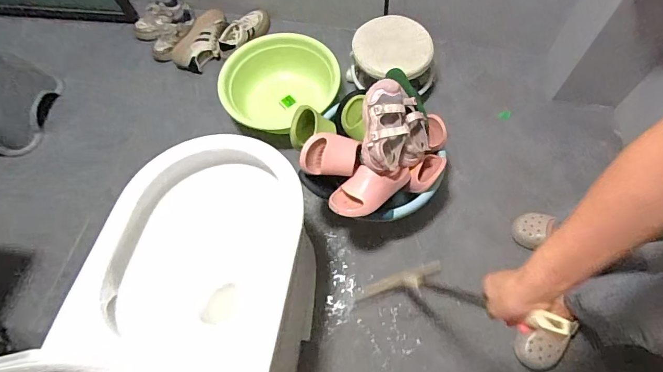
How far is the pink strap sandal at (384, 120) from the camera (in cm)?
98.6
